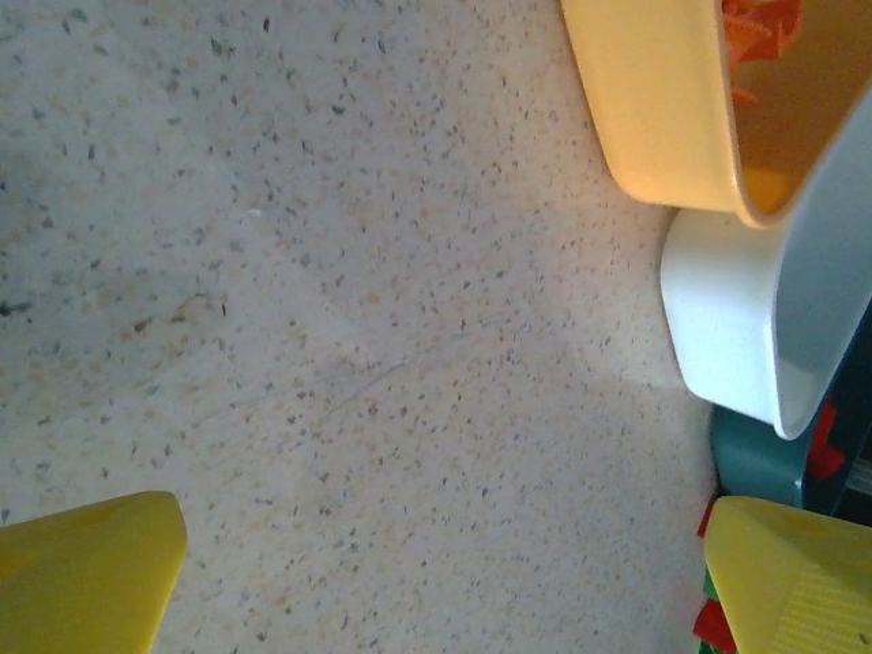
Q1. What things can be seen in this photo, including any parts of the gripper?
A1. Plastic containers, red and green items, yellow gripper fingers, speckled surface

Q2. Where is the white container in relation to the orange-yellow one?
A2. The white container is right next to the orange-yellow one, just below it in the picture.

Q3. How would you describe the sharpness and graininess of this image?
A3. The image is a little soft and grainy.

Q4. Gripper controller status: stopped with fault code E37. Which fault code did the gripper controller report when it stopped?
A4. The gripper controller reported fault code E37.

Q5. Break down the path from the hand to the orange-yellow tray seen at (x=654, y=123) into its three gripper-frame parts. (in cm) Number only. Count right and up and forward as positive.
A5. 8.0, 5.0, 15.1

